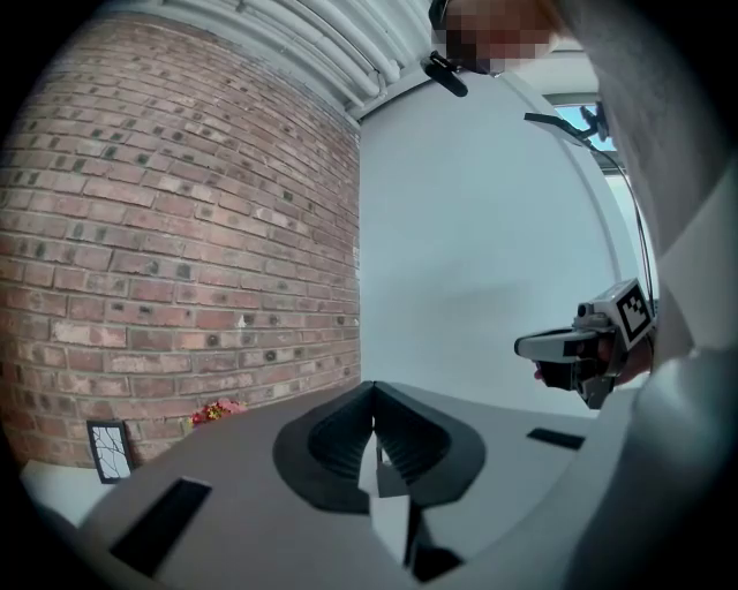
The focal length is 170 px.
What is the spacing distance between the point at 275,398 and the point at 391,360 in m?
0.490

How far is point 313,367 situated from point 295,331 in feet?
0.521

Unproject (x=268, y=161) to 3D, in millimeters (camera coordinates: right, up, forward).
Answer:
(-389, 524, 519)

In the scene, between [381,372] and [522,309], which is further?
[381,372]

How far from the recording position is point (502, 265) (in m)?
0.522

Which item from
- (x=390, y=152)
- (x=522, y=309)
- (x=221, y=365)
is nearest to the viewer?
(x=221, y=365)

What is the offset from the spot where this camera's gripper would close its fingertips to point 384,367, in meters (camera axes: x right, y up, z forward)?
(0.065, -0.269, 0.654)

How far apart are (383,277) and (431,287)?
24.0 cm

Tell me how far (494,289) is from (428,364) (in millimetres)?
376

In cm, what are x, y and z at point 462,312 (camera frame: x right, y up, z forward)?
(34.7, -5.9, 59.5)

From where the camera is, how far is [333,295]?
2.459 feet

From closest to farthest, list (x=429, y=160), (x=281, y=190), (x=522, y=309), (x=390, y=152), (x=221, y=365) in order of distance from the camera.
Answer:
(x=221, y=365)
(x=522, y=309)
(x=281, y=190)
(x=429, y=160)
(x=390, y=152)

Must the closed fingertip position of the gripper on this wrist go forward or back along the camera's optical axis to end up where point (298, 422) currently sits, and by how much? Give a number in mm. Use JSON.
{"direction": "back", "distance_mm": 53}

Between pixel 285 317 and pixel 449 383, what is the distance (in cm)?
64.5

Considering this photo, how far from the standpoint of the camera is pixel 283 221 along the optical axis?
1.892ft

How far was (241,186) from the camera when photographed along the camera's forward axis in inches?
17.65

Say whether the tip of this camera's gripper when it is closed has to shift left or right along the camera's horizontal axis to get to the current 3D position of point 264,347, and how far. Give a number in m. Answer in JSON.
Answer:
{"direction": "left", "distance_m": 0.337}

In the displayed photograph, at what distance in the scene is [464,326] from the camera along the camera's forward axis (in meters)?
0.586

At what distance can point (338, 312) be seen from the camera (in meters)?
0.761

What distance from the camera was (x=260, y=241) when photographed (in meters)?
0.507

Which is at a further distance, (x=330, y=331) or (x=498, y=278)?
(x=330, y=331)

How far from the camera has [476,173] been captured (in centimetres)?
58.3

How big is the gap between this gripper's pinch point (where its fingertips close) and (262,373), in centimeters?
53.4

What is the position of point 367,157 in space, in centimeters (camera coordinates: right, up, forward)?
(-1.0, 93.3, 98.0)

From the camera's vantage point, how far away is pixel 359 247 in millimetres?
919

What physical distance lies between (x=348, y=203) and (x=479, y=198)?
0.644m

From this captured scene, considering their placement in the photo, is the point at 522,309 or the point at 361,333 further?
the point at 361,333
